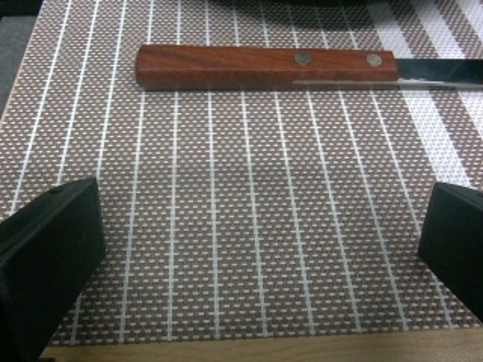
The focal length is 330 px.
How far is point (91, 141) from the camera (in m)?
0.115
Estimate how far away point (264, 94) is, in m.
0.127
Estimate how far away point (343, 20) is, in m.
0.150
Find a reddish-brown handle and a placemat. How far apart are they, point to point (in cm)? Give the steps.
Reddish-brown handle: pixel (174, 67), depth ~ 11.9 cm
Placemat: pixel (264, 184), depth ~ 10.8 cm
Gap in the image plane ~ 5.3 cm
Depth gap = 11.9 - 10.8 = 1.1 cm
Straight-line distance = sqrt(gap in the image plane**2 + depth gap**2) = sqrt(5.3**2 + 1.1**2) = 5.4 cm
